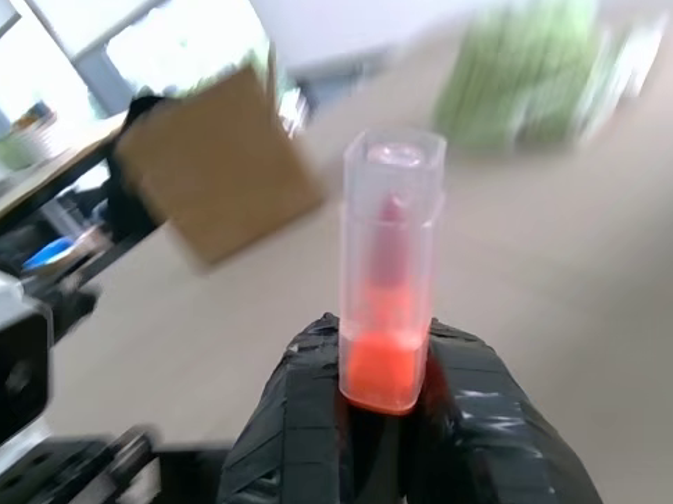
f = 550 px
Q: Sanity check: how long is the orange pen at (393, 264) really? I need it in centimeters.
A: 3.4 cm.
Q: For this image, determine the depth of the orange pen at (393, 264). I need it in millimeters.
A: 63 mm.
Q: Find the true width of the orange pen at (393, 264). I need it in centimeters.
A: 1.1 cm.
